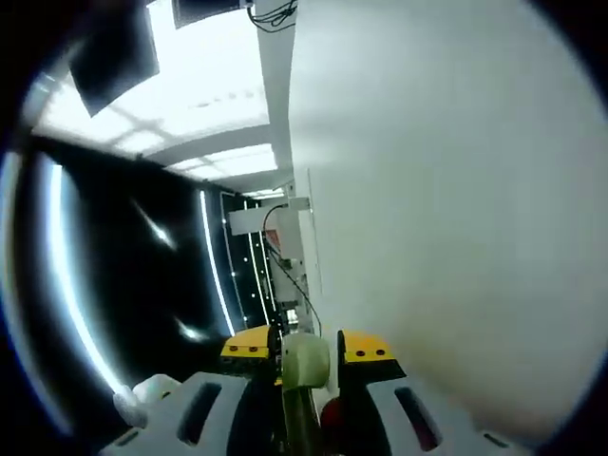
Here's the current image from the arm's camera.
* **the point at (284, 170) camera depth (meters):** 4.11
* **closer one (the point at (351, 117), the point at (281, 93)):** point at (351, 117)
* **range to the point at (420, 260) (meters):** 0.08
* **camera proximity the point at (259, 242) vs the point at (212, 157):** point at (212, 157)
* **est. distance the point at (324, 255) to the point at (212, 157) (meters):** 3.03
